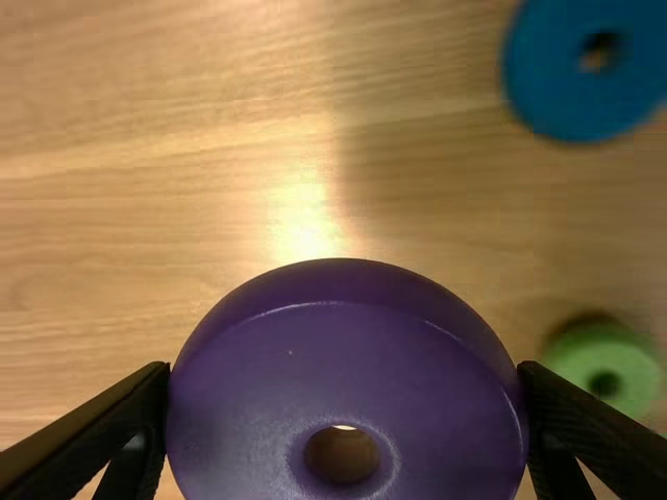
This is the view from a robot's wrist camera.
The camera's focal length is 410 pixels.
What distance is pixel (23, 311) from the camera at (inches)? 9.7 in
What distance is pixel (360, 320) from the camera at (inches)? 2.7 in
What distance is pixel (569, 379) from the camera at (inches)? 7.7 in
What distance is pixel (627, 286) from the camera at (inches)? 7.7 in
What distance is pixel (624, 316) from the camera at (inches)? 7.9 in
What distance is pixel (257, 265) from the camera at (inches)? 8.5 in
